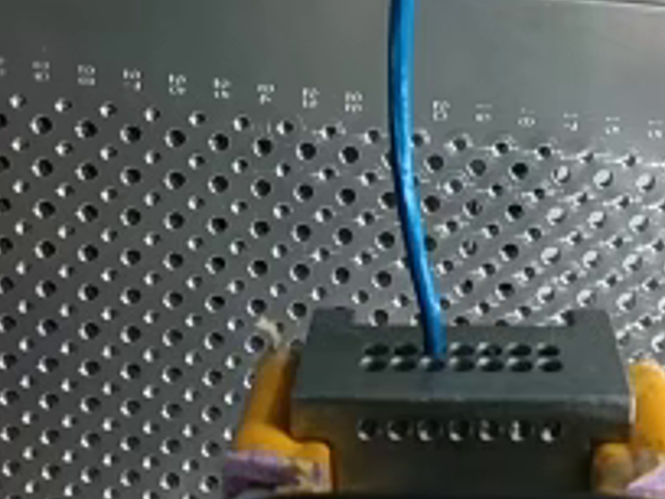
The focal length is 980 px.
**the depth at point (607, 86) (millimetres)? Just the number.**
433

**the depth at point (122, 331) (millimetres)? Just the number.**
496

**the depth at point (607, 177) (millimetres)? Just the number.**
449

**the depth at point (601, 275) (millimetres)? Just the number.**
461

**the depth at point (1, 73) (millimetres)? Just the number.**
462

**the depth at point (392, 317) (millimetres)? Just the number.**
482

